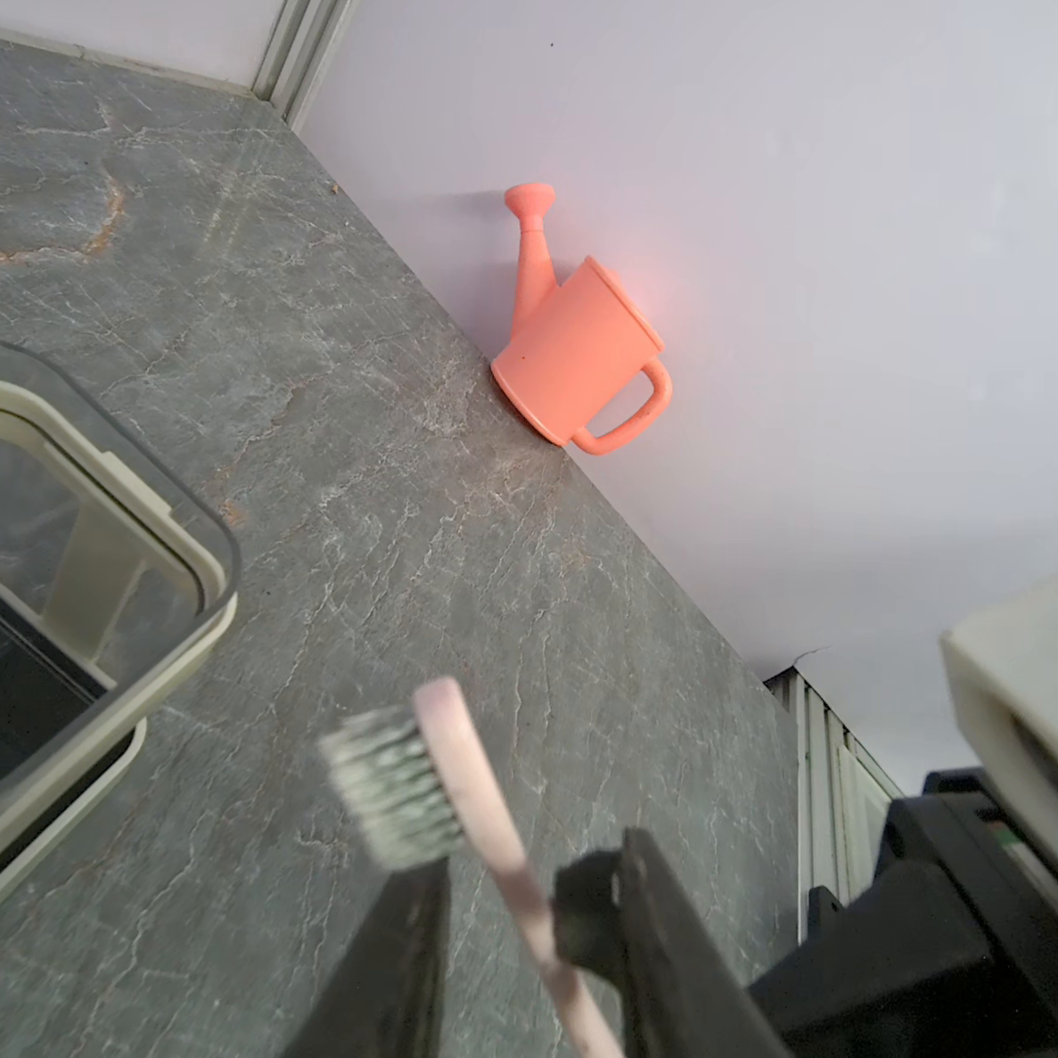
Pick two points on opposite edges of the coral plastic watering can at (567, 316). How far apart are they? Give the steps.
Actual span ≈ 12.0 cm
Edges: (493, 371), (618, 280)
Span in pixels = √((618 − 493)² + (371 − 280)²) = 155 px
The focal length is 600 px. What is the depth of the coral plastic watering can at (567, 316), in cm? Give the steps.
Distance from the camera = focal length × actual span / span in pixels = 600 × 12.0 / 155 = 46.5 cm
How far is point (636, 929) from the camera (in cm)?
6.9
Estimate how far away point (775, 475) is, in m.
0.545
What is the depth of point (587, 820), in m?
0.318
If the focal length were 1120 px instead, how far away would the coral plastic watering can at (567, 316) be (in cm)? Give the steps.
Distance from the camera = focal length × actual span / span in pixels = 1120 × 12.0 / 155 = 86.7 cm
